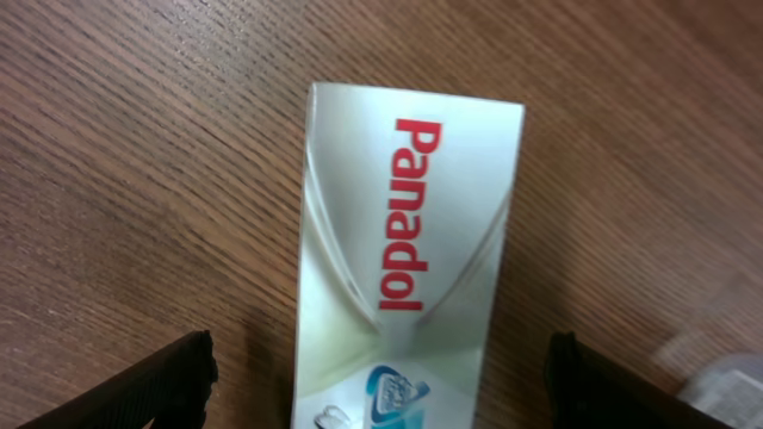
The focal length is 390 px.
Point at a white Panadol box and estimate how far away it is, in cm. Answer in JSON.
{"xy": [411, 150], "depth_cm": 9.1}
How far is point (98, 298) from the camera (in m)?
0.114
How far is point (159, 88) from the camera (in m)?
0.104
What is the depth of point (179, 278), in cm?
11.5
